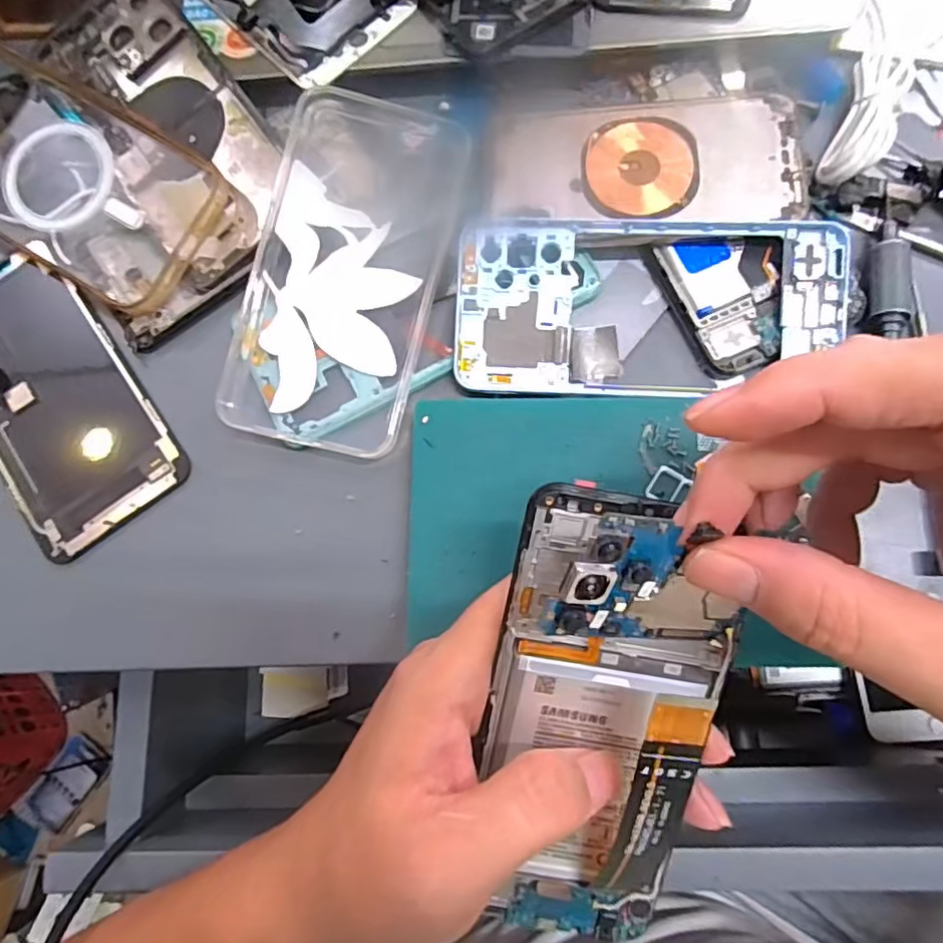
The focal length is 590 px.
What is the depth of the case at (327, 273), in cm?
26.9
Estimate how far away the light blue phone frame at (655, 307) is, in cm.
25.8
